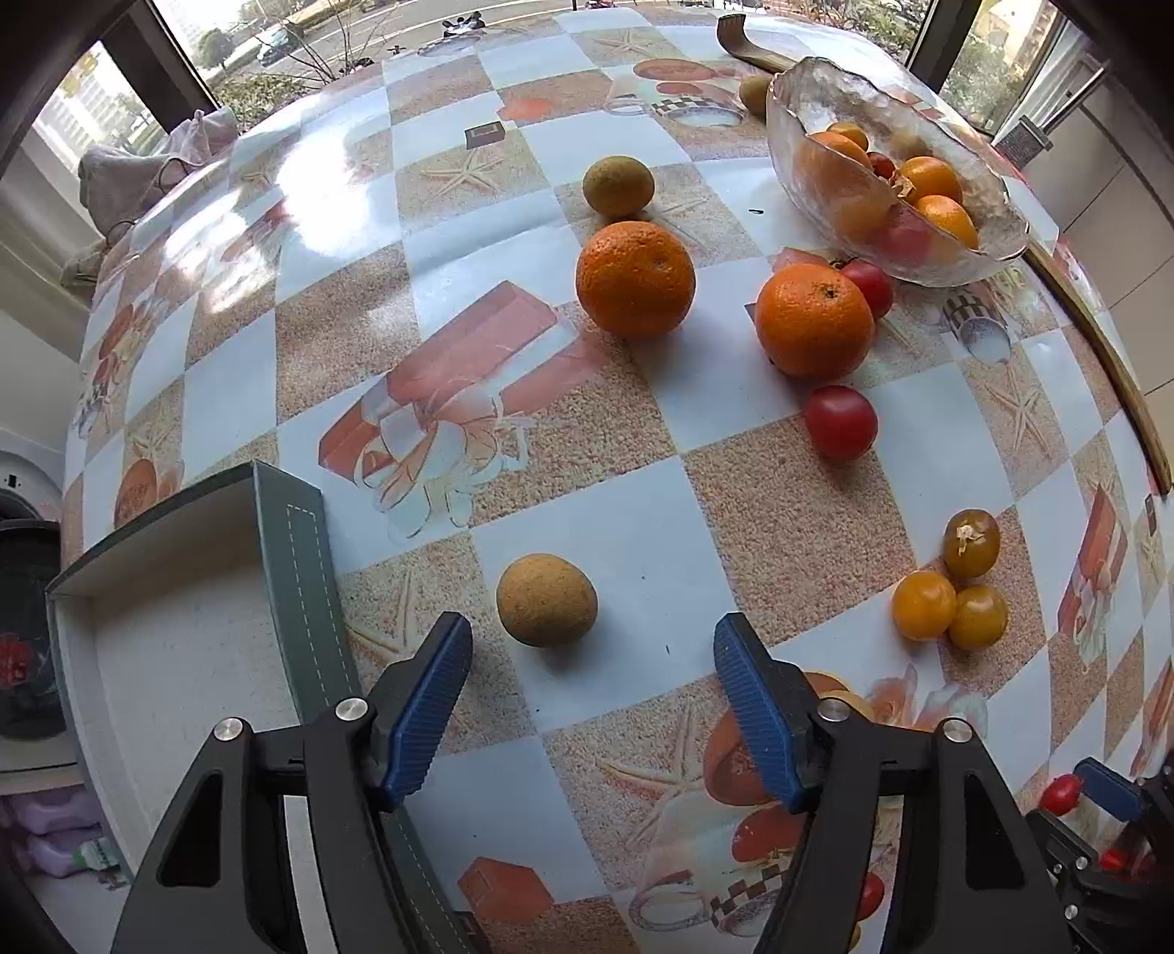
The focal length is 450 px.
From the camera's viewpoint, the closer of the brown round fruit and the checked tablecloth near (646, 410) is the brown round fruit.
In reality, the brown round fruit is 25 mm wide.
